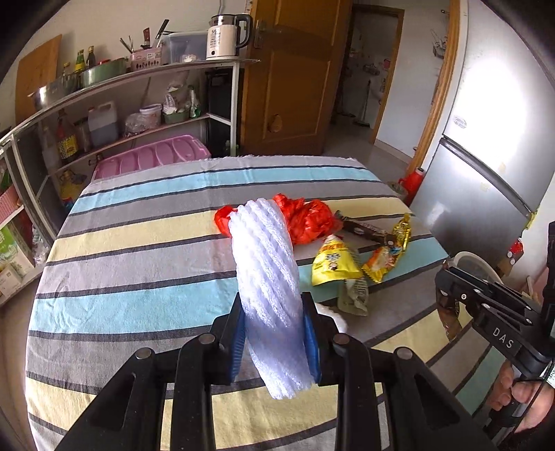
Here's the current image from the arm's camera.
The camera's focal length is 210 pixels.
The surface at (105, 329) lies at a distance from the surface at (100, 231) of about 5.7 in.
The camera depth at the surface at (100, 231) is 8.5 in.
In camera coordinates, the surface at (324, 270) has a depth of 7.8 in.
